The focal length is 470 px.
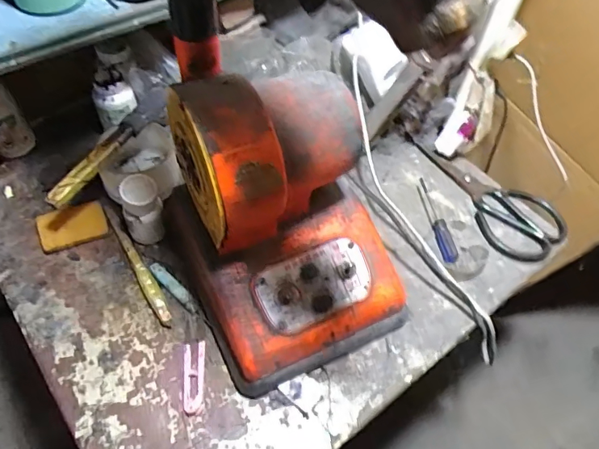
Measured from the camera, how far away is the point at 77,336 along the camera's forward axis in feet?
1.557

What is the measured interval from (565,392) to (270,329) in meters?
0.682

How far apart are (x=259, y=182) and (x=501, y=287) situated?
13.22 inches

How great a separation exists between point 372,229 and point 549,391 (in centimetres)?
60.5

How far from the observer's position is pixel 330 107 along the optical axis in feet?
1.271

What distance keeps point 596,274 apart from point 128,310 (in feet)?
2.865

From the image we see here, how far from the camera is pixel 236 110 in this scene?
349 millimetres

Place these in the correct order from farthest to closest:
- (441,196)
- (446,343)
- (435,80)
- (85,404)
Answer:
(441,196) > (435,80) > (446,343) > (85,404)

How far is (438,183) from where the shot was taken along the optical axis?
0.622 m

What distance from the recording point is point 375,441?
0.793 m

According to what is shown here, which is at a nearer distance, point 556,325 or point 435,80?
point 435,80

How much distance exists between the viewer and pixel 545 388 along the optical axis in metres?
0.847

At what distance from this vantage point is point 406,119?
66.5 cm

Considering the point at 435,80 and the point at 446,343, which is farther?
the point at 435,80

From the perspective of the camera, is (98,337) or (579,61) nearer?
(98,337)

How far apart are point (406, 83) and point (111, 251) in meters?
0.403

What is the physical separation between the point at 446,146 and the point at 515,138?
156 mm

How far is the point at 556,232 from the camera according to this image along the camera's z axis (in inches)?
22.77

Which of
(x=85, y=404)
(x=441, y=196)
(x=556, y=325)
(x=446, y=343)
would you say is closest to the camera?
(x=85, y=404)

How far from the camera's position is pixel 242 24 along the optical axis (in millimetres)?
596

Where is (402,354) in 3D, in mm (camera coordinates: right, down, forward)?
(107, 135, 483)

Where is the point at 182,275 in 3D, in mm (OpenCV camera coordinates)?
(-132, 58, 527)

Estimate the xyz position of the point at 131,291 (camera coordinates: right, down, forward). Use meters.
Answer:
(-0.183, 0.074, 0.510)
